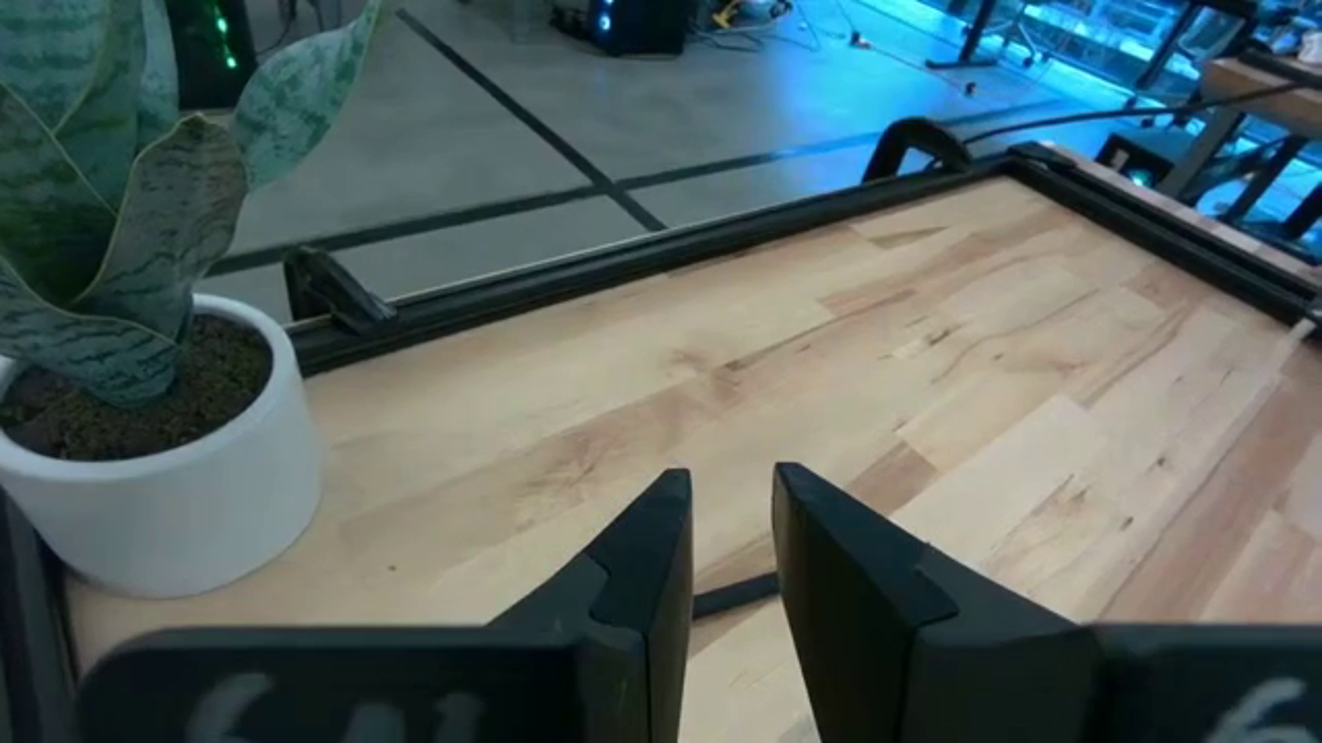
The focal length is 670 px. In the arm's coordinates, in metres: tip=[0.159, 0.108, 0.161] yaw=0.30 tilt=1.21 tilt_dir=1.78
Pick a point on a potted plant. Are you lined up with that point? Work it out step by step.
Potted plant: at (162, 446)
Spot straight below the gripper: below the picture
Gap right in the picture: about -0.157 m
Gap up in the picture: about 0.080 m
Picture right, in the arm's axes = (cos(yaw), sin(yaw)) = (cos(0.30), sin(0.30)) = (0.955, 0.296)
Picture up, in the arm's axes = (-sin(yaw), cos(yaw)) = (-0.296, 0.955)
Move = gap right * picture right + gap up * picture up = -0.157 * (0.955, 0.296) + 0.080 * (-0.296, 0.955) = (-0.174, 0.030) m
New position = tip + move = (0.159, 0.108) + (-0.174, 0.030) = (-0.015, 0.138) m
Length of the move = sqrt((-0.174)^2 + 0.030^2) = 0.177 m
Lined up (within 0.02 m)? 0.177 >= 0.02, so no
